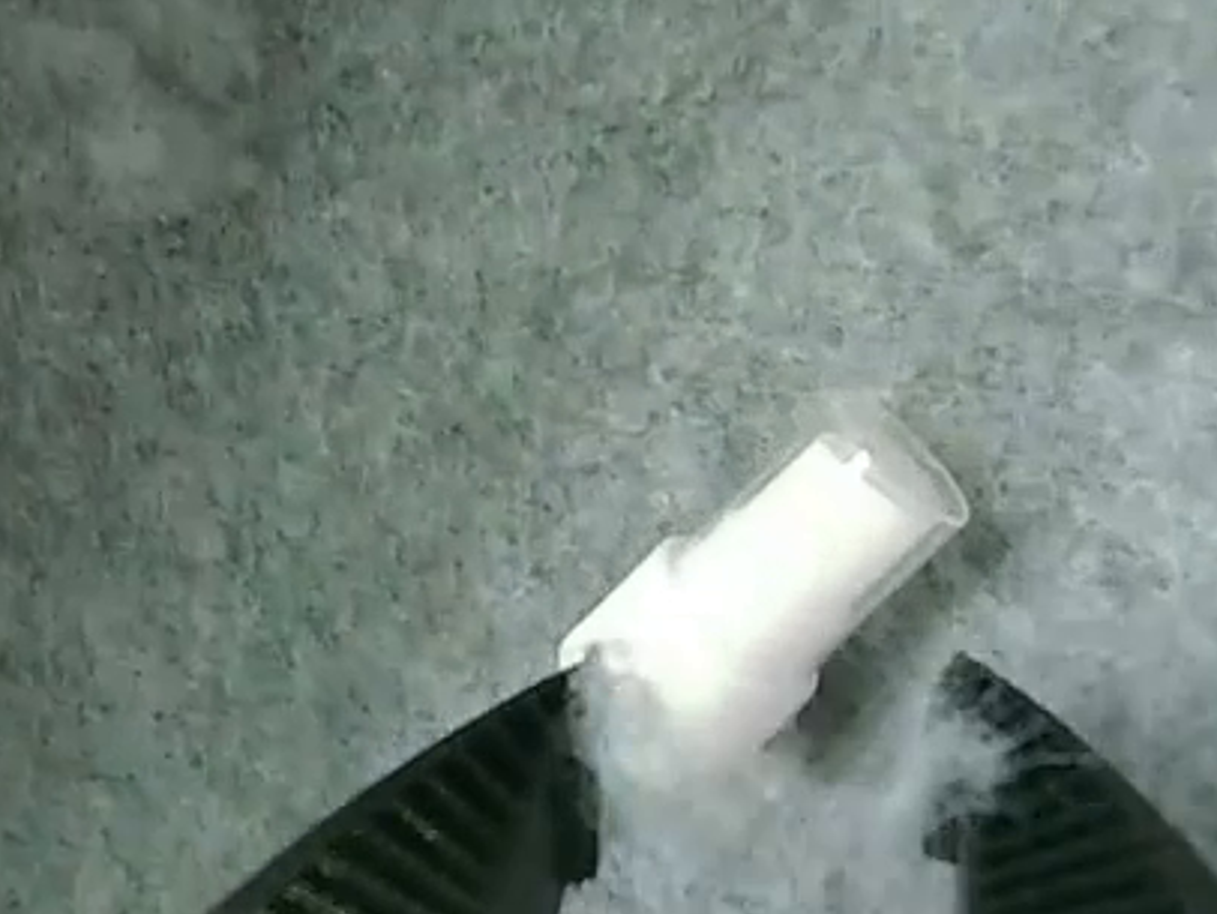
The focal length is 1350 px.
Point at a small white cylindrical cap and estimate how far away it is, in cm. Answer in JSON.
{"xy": [771, 588], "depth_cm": 13.2}
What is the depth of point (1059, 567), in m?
0.136
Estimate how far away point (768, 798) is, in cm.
15.5
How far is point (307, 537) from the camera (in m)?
0.180
